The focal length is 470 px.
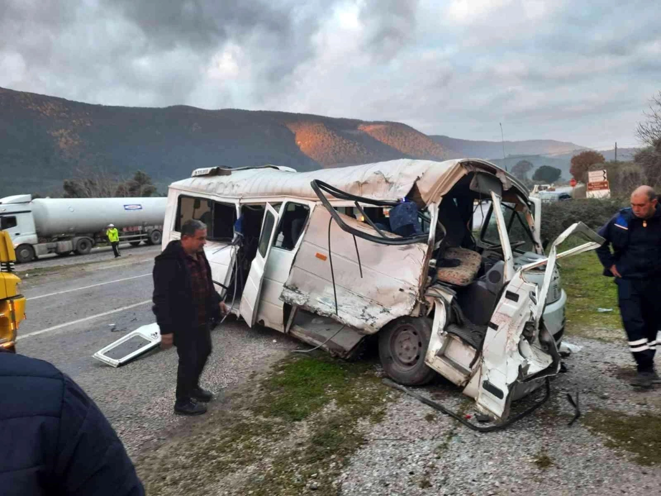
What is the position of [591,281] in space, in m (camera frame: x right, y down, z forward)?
(5.29, 0.67, 9.42)

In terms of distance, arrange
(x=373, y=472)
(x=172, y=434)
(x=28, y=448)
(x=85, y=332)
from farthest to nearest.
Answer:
(x=85, y=332)
(x=172, y=434)
(x=373, y=472)
(x=28, y=448)

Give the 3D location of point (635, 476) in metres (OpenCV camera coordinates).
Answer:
(1.98, 1.48, 3.02)

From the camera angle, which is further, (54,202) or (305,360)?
(54,202)

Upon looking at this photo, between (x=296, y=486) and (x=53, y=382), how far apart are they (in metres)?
2.54

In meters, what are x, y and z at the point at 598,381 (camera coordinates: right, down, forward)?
(2.62, 1.30, 4.55)

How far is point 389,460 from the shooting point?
3422 mm

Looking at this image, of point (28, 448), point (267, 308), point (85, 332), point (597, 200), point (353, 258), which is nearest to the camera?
point (28, 448)

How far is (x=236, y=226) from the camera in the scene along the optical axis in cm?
696

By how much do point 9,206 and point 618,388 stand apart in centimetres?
2274

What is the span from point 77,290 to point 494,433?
428 inches

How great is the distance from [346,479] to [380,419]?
0.85 metres

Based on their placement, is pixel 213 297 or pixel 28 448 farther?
pixel 213 297

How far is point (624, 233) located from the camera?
4.41 metres

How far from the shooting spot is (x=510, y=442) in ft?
11.7

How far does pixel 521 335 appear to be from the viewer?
12.2 ft

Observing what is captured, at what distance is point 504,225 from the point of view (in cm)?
475

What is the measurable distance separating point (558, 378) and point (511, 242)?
5.73 ft

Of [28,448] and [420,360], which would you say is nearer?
[28,448]

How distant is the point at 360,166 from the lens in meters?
5.71

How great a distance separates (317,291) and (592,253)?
10949 mm

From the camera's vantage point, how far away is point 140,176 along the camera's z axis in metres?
46.3

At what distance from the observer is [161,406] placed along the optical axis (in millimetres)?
4527
